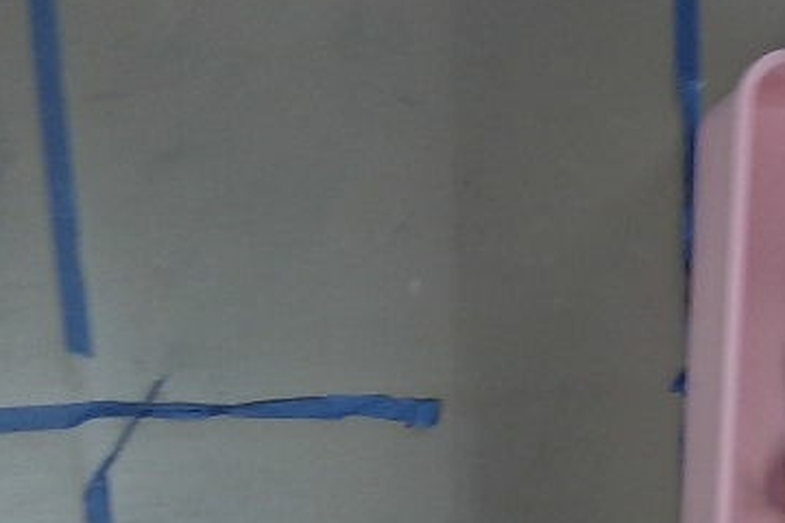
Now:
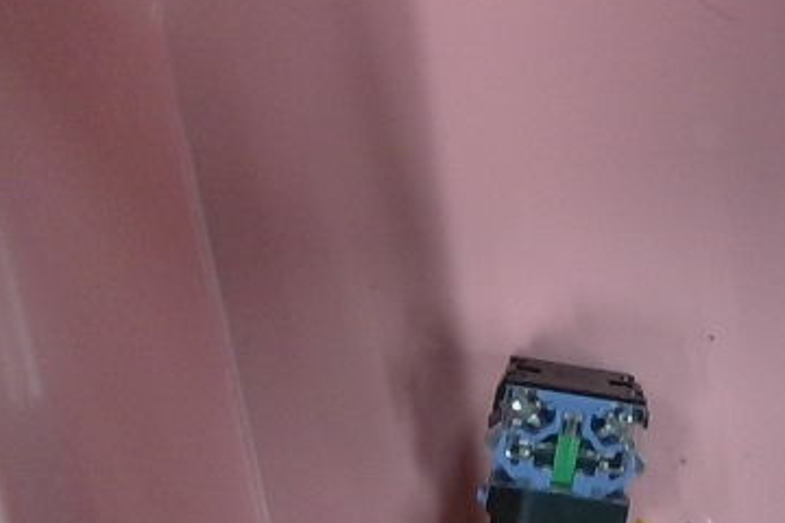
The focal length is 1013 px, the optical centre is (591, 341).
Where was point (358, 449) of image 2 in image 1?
[758, 397]
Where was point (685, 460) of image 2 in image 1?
out of view
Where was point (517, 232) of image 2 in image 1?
out of view
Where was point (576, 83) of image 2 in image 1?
out of view
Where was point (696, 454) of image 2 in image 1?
out of view
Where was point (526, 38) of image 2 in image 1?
out of view
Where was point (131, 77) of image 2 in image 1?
[708, 160]
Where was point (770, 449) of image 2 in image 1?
out of view
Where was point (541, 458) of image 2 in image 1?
out of view
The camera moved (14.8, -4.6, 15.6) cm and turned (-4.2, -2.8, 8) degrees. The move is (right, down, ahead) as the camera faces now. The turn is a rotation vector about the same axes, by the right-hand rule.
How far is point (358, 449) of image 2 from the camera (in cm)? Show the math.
Same point in image 1: (758, 397)
Lens distortion: small
Corrected for the turn = (758, 397) rotated by (4.2, 2.8, -8) degrees = (810, 296)
Shift in x = 810 - 358 = 452 px
Pixels from centre = 810 - 591 = 219 px
Depth = (focal length · move right - pixels from centre · move ahead) / shift = (1013 · 14.8 - 219 · 15.6) / 452 = (14992.4 - 3416.4) / 452 = 11576 / 452 = 25.6 cm
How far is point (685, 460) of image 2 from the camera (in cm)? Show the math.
Same point in image 1: out of view, so can't triangulate
Depth by eye ≈ 26.5 cm
